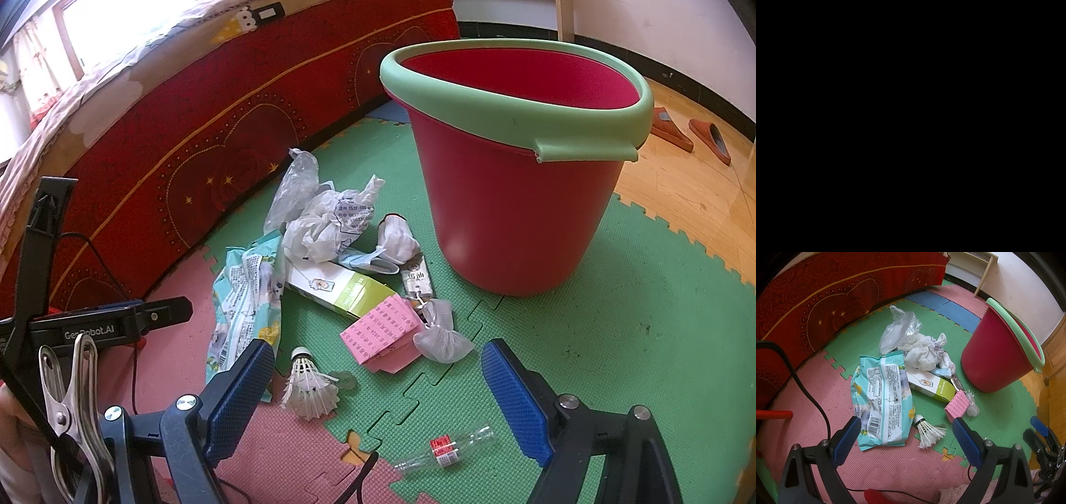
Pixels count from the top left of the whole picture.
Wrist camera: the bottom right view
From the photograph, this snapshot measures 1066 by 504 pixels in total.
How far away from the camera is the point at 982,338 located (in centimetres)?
26.1

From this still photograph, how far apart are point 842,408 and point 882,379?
0.488ft

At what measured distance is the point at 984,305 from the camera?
3.160 feet

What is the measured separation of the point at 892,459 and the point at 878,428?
3.40 inches

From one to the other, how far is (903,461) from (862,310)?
0.54 meters

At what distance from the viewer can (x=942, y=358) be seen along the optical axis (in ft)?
1.16

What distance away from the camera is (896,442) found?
231mm

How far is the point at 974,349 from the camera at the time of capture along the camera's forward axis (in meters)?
0.31

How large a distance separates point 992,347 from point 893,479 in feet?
1.32

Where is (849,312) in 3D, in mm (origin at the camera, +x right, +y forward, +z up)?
(-223, 369, 284)

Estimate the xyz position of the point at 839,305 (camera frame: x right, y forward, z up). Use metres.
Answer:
(-0.240, 0.308, 0.287)

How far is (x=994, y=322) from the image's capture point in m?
0.20

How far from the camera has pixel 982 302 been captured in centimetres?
100.8

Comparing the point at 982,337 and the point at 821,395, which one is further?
the point at 821,395

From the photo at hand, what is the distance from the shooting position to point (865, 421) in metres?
0.24

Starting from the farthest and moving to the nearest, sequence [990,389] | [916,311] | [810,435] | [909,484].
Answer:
[916,311]
[990,389]
[810,435]
[909,484]

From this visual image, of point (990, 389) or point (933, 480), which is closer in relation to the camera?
point (933, 480)
